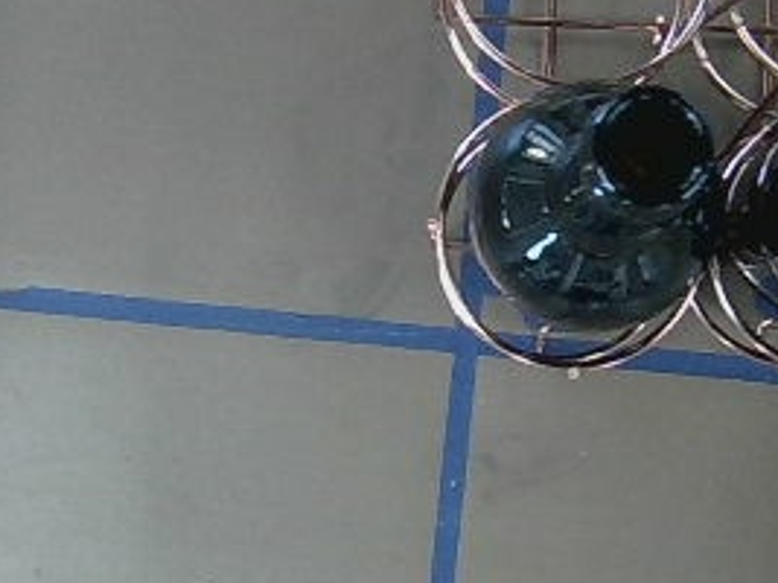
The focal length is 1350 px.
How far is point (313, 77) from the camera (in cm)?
52.9
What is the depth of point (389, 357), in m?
0.538
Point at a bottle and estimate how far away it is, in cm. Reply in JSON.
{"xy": [592, 179], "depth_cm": 28.6}
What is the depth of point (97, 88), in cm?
52.5
